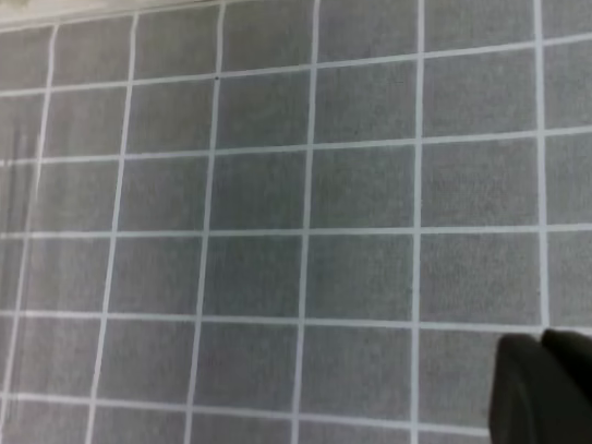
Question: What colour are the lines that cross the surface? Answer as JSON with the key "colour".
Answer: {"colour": "white"}

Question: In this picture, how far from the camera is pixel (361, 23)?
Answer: I'd estimate 303 millimeters.

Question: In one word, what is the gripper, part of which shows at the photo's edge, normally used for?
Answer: Grasping

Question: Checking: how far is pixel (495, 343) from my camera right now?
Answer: Estimated at 255 millimeters.

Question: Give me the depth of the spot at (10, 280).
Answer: I'd estimate 324 millimeters.

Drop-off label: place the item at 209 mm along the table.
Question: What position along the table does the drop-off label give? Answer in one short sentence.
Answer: The label gives 209 mm along the table.

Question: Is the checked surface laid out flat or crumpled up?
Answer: Laid out flat

